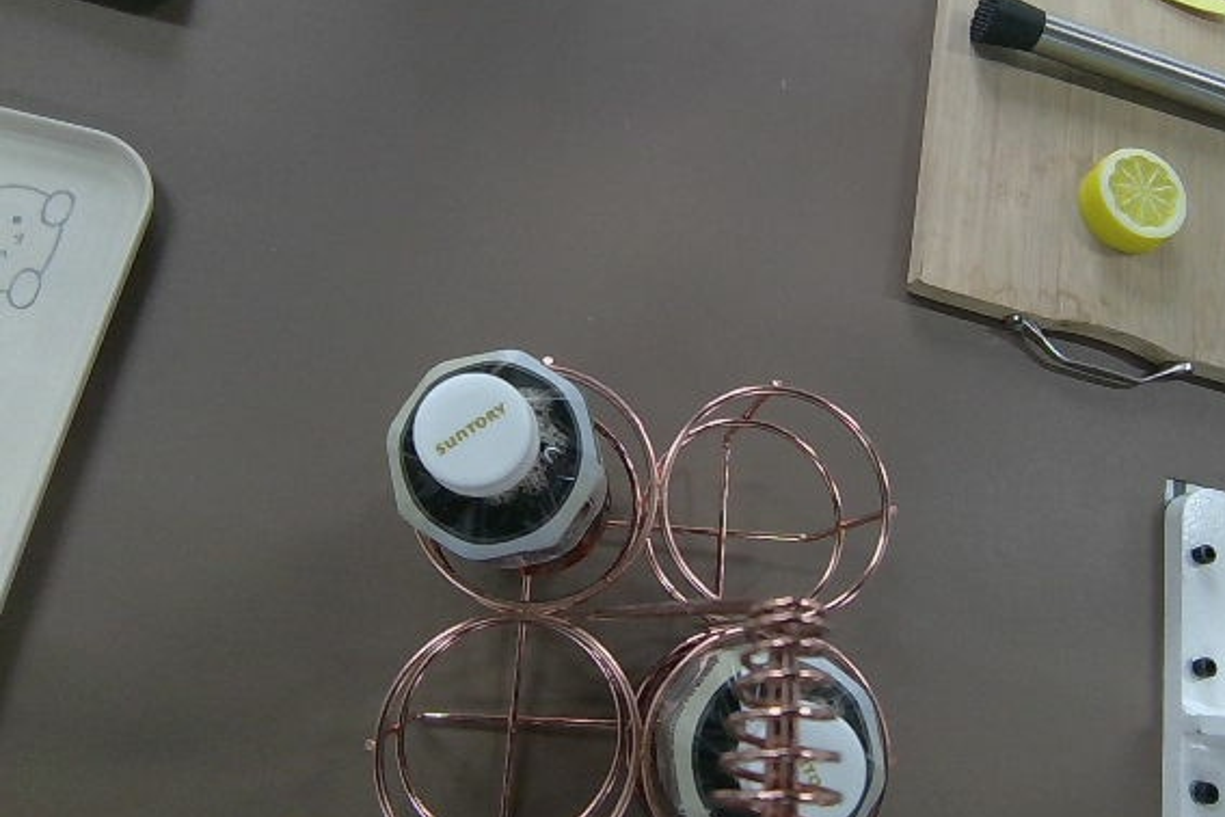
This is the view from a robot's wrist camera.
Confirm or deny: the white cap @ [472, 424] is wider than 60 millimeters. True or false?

False.

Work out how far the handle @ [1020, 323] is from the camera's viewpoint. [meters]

0.563

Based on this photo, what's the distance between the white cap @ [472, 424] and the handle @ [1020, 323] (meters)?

0.372

